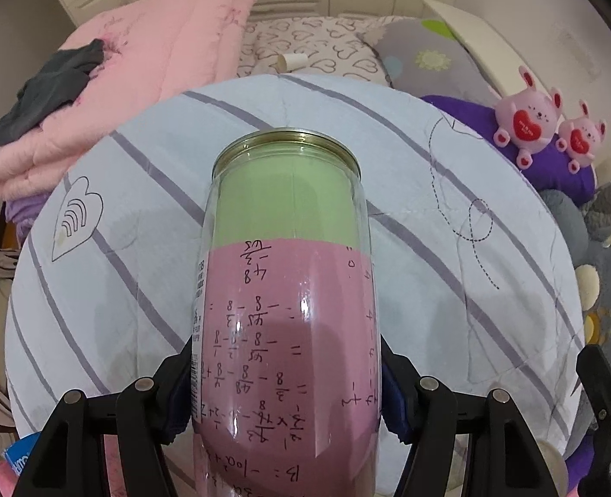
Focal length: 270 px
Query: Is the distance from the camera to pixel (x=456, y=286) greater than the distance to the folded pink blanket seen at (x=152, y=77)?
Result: Nope.
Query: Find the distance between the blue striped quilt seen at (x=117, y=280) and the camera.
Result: 134 millimetres.
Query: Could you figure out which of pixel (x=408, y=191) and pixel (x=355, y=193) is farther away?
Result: Pixel (x=408, y=191).
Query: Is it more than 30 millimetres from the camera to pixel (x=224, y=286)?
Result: Yep.
